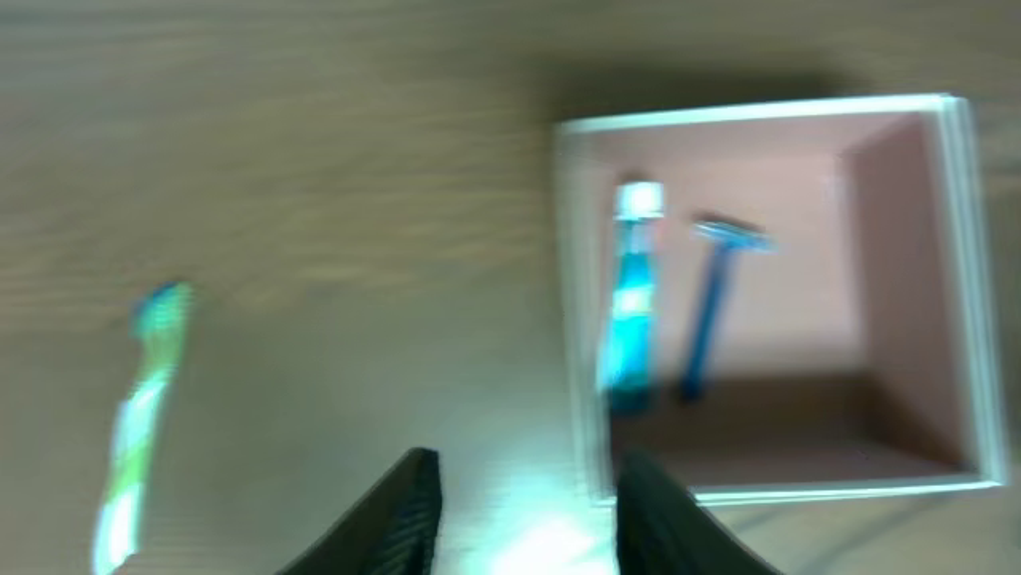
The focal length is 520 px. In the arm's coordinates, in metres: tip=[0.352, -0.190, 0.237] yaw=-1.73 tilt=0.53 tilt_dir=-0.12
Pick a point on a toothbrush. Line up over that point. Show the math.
Toothbrush: pixel (161, 318)
Where the gripper would land: (518, 368)
Error right in the picture ≈ -0.249 m
Error up in the picture ≈ 0.029 m
Picture right, in the arm's axes = (cos(yaw), sin(yaw)) = (cos(-1.73), sin(-1.73)) = (-0.159, -0.987)
Picture up, in the arm's axes = (-sin(yaw), cos(yaw)) = (0.987, -0.159)
Move = error right × picture right + error up × picture up = -0.249 × (-0.159, -0.987) + 0.029 × (0.987, -0.159) = (0.068, 0.241) m
Target = tip + move = (0.352, -0.190) + (0.068, 0.241) = (0.420, 0.051) m
Length of the move = √(0.068² + 0.241²) = 0.250 m
Lined up before moving (within 0.02 m)? 0.250 ≥ 0.02, so no
